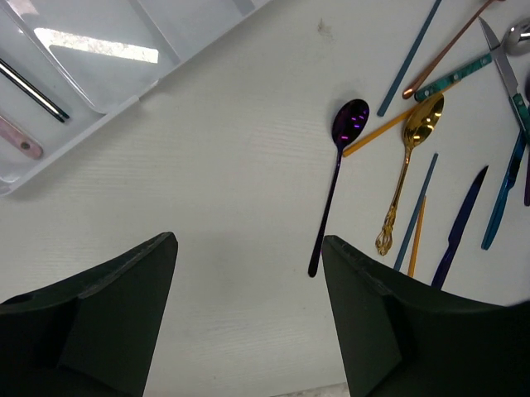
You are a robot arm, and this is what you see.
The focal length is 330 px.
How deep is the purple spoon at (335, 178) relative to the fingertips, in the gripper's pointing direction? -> 174 mm
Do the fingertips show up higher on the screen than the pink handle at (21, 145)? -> No
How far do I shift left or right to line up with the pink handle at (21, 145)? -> 192 mm left
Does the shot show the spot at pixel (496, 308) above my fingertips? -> No
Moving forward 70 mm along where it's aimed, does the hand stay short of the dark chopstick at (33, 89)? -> Yes
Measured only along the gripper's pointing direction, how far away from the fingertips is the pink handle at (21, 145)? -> 119 mm
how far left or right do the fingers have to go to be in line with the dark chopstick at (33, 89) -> 176 mm left
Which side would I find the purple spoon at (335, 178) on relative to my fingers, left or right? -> Right
